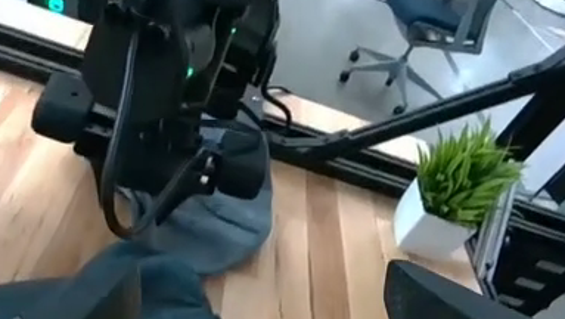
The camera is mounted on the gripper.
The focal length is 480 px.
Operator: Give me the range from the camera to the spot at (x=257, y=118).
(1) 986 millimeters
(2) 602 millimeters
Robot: (2) 602 millimeters
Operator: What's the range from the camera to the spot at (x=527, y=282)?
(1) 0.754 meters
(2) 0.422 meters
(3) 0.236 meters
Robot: (1) 0.754 meters
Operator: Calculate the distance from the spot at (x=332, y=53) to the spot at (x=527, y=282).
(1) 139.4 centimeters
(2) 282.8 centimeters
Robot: (2) 282.8 centimeters
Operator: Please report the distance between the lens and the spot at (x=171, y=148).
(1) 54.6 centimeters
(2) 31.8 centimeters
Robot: (2) 31.8 centimeters
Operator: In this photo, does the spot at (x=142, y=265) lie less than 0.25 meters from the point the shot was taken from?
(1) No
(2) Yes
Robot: (1) No
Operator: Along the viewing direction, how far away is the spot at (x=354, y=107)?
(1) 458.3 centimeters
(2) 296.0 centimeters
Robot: (2) 296.0 centimeters
